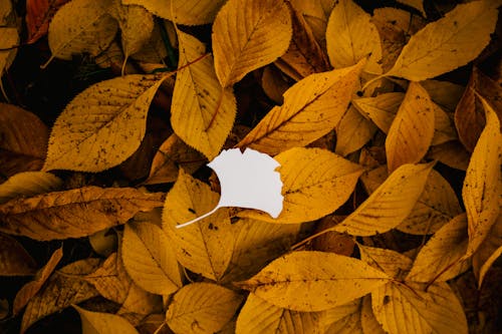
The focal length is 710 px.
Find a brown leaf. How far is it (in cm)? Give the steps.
Position in the image: (61, 292)
Edges: (20, 331), (98, 262)
Apparent size = sqrt((98 - 20)^2 + (331 - 262)^2) = 104 px
Actual size ≈ 6.5 cm
Depth = focal length * actual size / apparent size = 710 * 6.5 / 104 = 44.4 cm
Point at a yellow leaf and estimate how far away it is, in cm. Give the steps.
Position in the image: (314, 280)
Edges: (238, 284), (389, 278)
Apparent size = sqrt((389 - 238)^2 + (284 - 278)^2) = 151 px
Actual size ≈ 8.8 cm
Depth = focal length * actual size / apparent size = 710 * 8.8 / 151 = 41.4 cm
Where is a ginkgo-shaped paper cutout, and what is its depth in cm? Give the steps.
Position in the image: (247, 182)
Edges: (218, 178), (281, 185)
Apparent size = sqrt((281 - 218)^2 + (185 - 178)^2) = 63 px
Actual size ≈ 3.8 cm
Depth = focal length * actual size / apparent size = 710 * 3.8 / 63 = 42.8 cm
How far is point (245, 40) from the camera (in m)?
0.42
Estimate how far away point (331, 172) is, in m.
0.42
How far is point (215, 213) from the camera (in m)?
0.42
